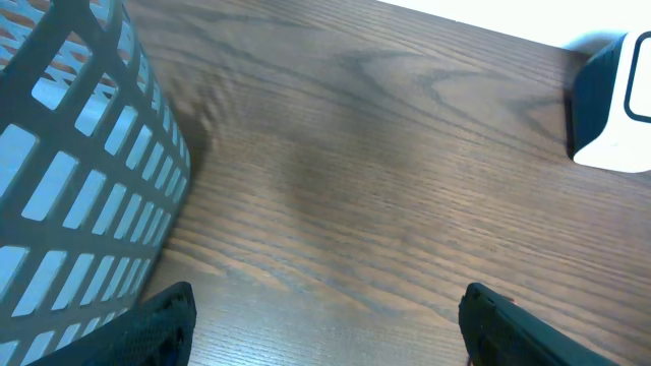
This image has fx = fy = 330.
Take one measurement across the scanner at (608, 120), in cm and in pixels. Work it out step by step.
Real span ≈ 12.9 cm
Endpoints: (608, 45), (608, 169)
Span in pixels = 169 - 45 = 124 px
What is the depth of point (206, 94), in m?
0.348
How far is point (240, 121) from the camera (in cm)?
34.3
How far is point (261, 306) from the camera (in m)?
0.293
